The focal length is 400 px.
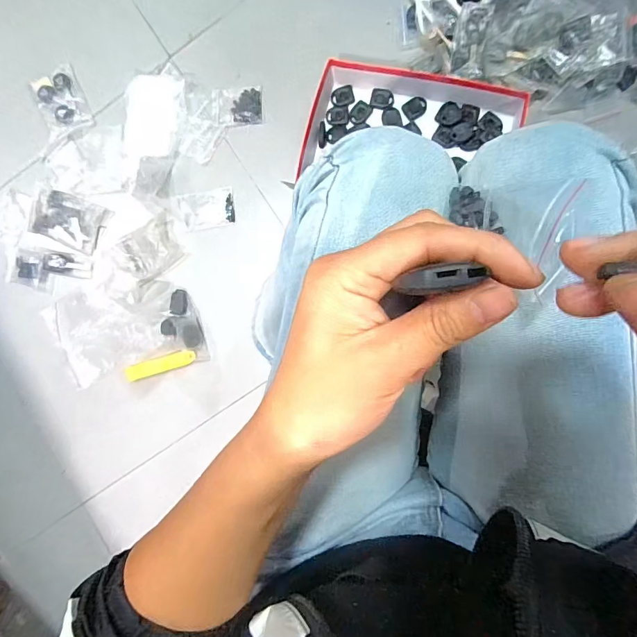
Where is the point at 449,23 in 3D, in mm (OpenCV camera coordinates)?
(211, -472, 636)

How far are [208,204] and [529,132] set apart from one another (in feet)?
1.863

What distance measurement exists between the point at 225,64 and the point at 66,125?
1.044ft

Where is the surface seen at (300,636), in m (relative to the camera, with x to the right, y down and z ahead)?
(-0.008, 0.141, 0.175)

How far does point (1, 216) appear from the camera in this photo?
756 mm

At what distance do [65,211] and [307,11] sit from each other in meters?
0.578

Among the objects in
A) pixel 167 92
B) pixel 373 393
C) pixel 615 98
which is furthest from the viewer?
pixel 167 92

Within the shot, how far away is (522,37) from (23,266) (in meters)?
0.926

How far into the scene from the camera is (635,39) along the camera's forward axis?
60.4 cm

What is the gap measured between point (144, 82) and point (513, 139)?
0.705m

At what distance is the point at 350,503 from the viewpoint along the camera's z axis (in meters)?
0.299

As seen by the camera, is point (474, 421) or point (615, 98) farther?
point (615, 98)

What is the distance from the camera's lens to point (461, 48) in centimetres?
63.9

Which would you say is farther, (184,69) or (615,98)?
(184,69)

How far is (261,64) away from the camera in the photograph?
0.723 m

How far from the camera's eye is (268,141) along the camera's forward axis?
0.694 metres

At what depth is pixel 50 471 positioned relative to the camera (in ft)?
2.434

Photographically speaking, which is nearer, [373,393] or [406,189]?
[373,393]

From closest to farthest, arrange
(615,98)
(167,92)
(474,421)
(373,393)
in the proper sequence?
(373,393) < (474,421) < (615,98) < (167,92)

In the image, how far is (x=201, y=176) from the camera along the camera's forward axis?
0.708 m

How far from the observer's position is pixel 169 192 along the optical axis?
709 mm

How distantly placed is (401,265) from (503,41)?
69.5 cm

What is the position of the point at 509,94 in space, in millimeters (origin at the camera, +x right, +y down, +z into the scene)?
(298, -350, 620)
